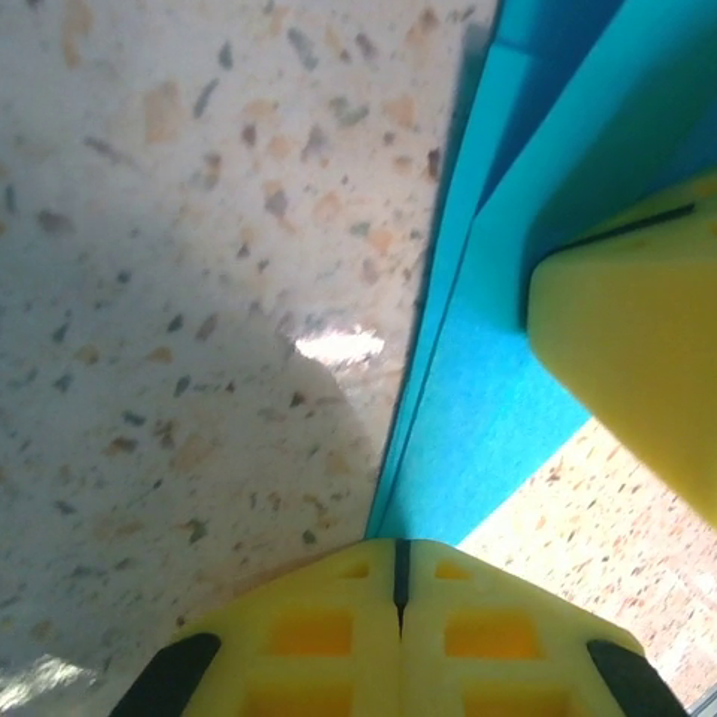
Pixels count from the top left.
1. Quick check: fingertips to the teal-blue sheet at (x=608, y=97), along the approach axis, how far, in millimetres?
18 mm from the fingertips.
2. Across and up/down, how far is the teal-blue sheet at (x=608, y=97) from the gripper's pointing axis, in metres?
Move 0.027 m right and 0.069 m up.
